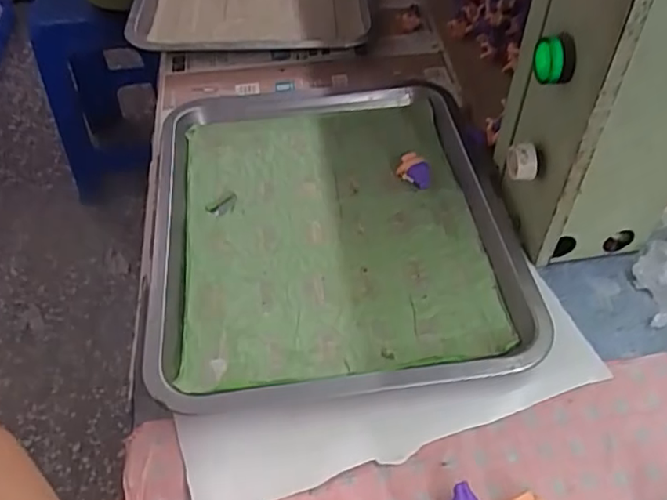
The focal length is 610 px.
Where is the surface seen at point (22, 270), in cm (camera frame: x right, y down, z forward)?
(-75.6, 5.0, 149.0)

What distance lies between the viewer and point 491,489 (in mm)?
354

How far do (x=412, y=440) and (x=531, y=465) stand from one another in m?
0.072

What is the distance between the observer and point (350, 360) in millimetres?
408

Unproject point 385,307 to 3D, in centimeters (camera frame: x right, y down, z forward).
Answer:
(3.7, 4.1, 43.6)

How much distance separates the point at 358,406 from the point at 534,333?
12.8cm

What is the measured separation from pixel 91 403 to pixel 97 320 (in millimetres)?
216

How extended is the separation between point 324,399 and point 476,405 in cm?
9.6

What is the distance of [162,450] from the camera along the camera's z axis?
0.373 meters

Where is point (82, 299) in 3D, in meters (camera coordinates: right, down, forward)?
(-0.585, 0.116, 1.429)

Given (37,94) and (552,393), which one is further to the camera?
(37,94)

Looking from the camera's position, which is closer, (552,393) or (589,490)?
(589,490)

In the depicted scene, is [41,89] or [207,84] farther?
[41,89]

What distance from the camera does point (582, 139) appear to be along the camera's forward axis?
0.379 m

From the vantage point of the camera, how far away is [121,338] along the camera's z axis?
4.302ft

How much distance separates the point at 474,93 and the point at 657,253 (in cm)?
25.6

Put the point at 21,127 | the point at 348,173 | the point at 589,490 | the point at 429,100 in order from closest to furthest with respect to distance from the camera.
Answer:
the point at 589,490 < the point at 348,173 < the point at 429,100 < the point at 21,127

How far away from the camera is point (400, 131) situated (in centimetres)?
57.7

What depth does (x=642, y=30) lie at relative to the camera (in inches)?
12.94

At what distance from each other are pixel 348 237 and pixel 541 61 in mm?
192

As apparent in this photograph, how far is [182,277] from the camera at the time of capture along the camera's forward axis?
0.461 m

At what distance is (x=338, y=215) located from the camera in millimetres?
517

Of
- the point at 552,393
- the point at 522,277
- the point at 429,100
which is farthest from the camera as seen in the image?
the point at 429,100
